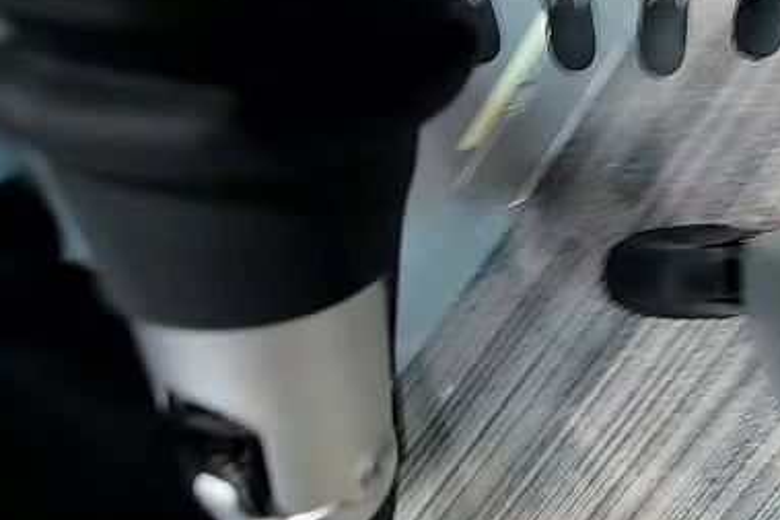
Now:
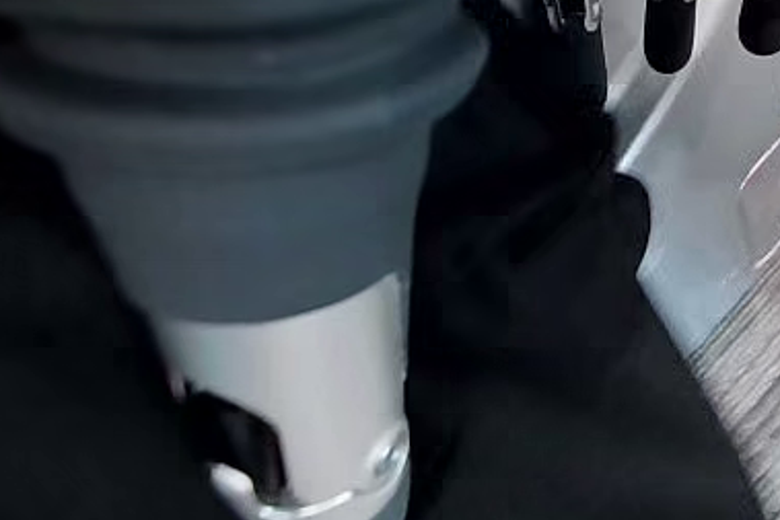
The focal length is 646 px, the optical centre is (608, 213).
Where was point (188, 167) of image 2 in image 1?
on the gripper
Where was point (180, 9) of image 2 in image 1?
on the gripper
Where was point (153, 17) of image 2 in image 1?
on the gripper
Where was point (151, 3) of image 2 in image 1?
on the gripper
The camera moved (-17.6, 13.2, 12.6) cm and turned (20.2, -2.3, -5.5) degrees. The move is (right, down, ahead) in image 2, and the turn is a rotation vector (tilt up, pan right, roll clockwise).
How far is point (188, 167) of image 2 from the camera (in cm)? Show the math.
In image 1: it moves with the camera, so can't triangulate
Estimated depth ≈ 4.3 cm
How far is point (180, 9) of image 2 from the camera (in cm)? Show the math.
In image 1: it moves with the camera, so can't triangulate
Estimated depth ≈ 3.7 cm
